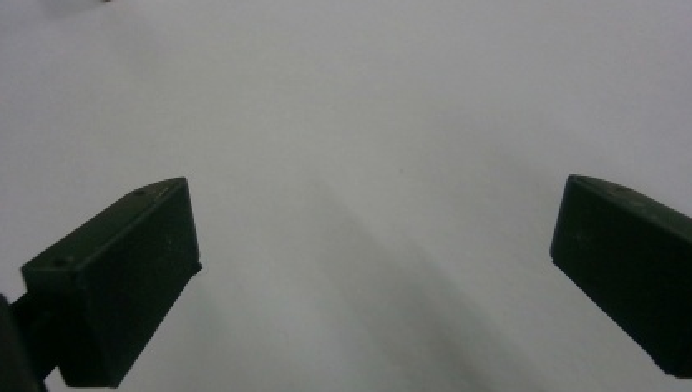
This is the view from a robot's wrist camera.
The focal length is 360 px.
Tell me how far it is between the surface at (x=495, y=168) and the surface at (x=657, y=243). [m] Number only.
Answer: 0.105
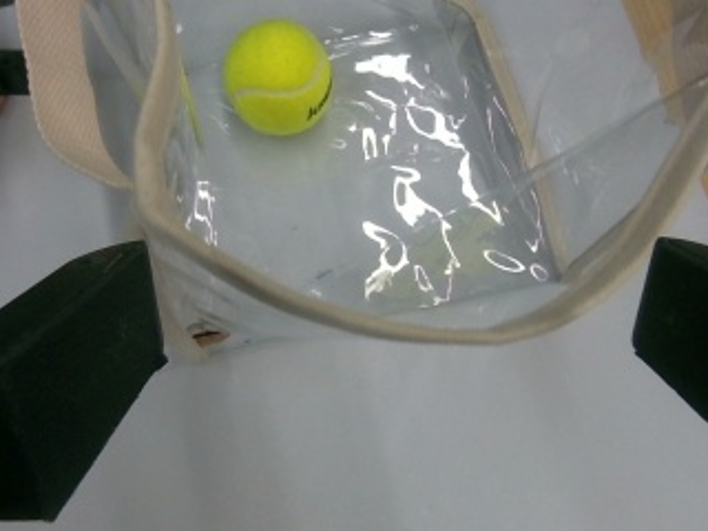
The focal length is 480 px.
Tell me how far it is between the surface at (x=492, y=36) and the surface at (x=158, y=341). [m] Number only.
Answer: 0.343
